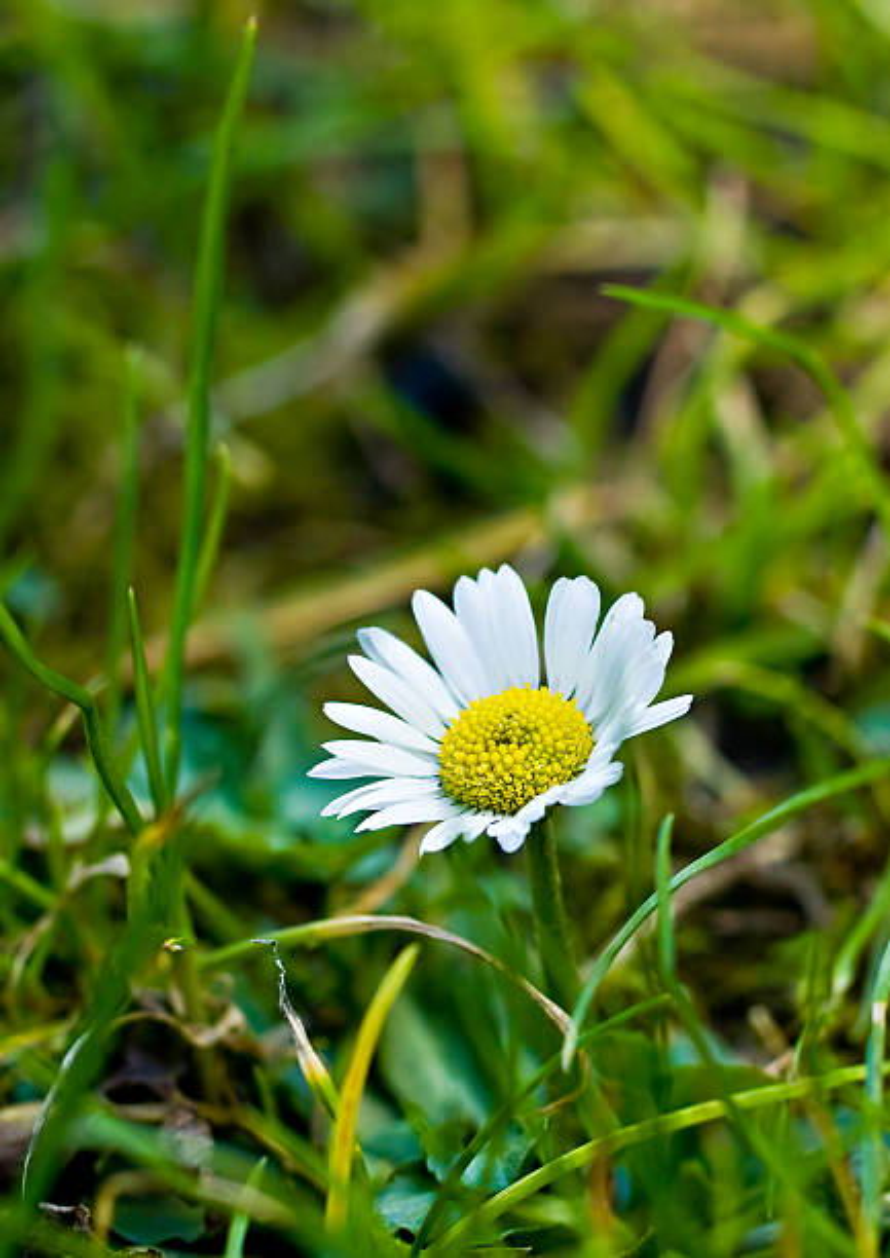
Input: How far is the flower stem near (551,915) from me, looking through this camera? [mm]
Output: Roughly 114 mm.
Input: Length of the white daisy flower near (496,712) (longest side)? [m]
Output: Roughly 0.021 m.
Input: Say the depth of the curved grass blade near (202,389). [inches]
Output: Roughly 5.2 in.
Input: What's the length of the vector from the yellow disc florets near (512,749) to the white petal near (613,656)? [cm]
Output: Roughly 0.7 cm.
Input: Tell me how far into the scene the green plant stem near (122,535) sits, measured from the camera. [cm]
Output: Roughly 14.3 cm.
